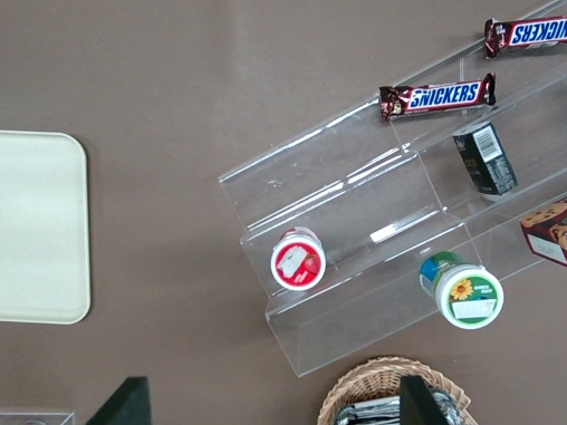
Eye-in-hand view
Q1. Distance of pixel <433, 171> from the lens? Report lengths in cm.
A1. roughly 55.6 centimeters

Q2. How far away does pixel <233, 100> sit from the point where this was shot? Report lengths in cm.
A2. roughly 56.4 centimeters

Q3. Using depth, how far is pixel <233, 100> from pixel <95, 300>? Report lengths in cm.
A3. roughly 32.6 centimeters

Q4. Camera-to-pixel <154, 356> range? Report lengths in cm.
A4. roughly 61.6 centimeters

Q5. Estimate the true distance between pixel <154, 356> and pixel <271, 28>. Report lengths in cm.
A5. roughly 45.8 centimeters

Q6. What's the z-distance of pixel <140, 150> from the camera? Report lengths in cm.
A6. roughly 58.1 centimeters

